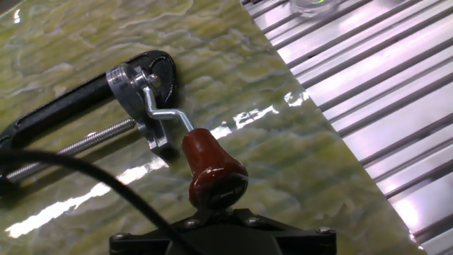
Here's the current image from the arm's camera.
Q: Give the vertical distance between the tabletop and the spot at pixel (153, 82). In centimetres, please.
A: 6 cm
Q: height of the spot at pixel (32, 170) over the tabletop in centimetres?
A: 2 cm
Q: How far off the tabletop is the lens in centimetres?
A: 32 cm
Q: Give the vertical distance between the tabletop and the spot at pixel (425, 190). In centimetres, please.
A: 0 cm
